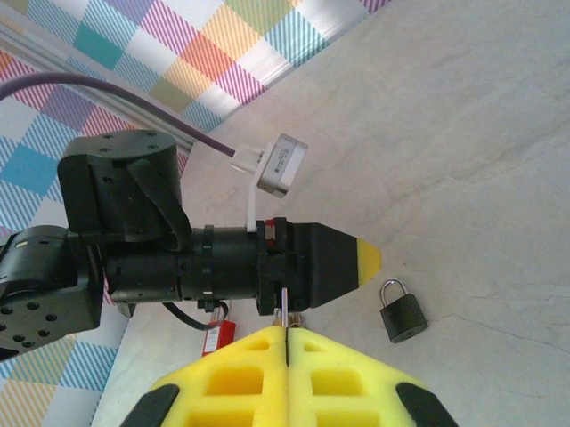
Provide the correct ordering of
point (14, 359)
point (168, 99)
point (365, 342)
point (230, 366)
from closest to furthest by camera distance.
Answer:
point (230, 366)
point (365, 342)
point (14, 359)
point (168, 99)

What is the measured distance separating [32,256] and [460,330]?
29.5 centimetres

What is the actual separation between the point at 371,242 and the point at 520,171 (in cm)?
13.8

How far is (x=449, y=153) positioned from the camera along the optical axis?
322 millimetres

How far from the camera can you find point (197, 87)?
0.793 m

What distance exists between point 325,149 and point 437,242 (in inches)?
8.85

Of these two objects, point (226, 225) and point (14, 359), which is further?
point (14, 359)

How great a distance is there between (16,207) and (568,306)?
0.879 m

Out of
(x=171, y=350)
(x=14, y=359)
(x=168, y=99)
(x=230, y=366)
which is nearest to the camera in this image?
(x=230, y=366)

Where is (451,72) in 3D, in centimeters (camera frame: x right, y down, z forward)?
(17.8, -14.8, 36.1)

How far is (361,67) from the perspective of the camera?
49.4 cm

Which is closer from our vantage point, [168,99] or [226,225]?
[226,225]

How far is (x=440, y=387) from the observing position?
24.5 cm

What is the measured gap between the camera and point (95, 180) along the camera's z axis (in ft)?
0.660

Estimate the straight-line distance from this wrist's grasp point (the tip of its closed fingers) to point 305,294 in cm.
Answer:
14.8

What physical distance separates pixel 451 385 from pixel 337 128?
13.16 inches

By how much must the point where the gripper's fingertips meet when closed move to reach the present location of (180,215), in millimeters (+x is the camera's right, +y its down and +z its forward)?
(-65, -34, 129)

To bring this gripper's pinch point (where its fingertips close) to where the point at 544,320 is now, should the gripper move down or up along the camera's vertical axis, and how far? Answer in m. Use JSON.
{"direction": "down", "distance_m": 0.031}

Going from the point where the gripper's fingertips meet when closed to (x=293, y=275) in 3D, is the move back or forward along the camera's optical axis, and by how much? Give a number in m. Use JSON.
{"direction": "forward", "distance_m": 0.142}

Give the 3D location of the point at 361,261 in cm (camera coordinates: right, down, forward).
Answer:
(5.7, 3.3, 24.7)

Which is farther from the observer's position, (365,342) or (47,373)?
(47,373)

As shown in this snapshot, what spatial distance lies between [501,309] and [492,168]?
0.378 ft

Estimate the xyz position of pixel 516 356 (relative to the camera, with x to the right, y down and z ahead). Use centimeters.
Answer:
(14.9, 9.0, 22.0)

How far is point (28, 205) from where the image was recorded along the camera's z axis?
0.727 metres

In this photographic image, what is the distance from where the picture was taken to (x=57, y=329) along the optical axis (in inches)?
8.51

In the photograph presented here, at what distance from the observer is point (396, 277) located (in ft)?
1.013

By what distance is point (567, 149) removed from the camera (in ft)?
0.813
